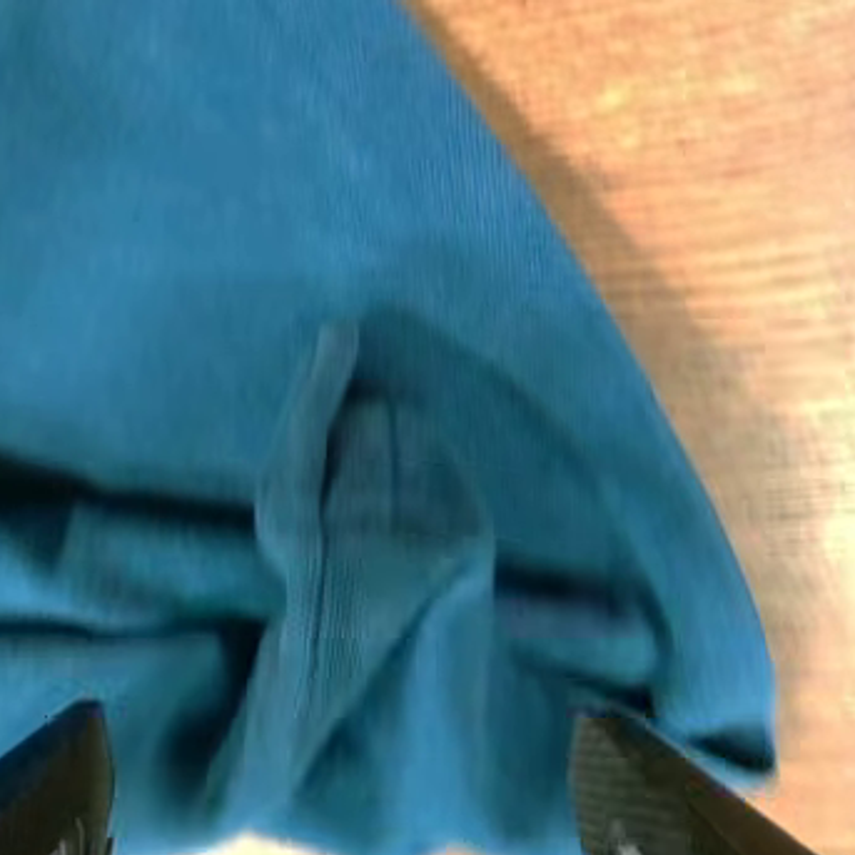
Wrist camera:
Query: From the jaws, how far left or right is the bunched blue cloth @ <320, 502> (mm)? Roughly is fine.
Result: Measured left/right from the fingertips, the bunched blue cloth @ <320, 502> sits 8 mm to the left.
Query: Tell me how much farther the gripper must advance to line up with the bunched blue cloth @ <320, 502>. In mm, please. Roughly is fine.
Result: Along the tool axis, the bunched blue cloth @ <320, 502> sits beyond the tool tip by 75 mm.
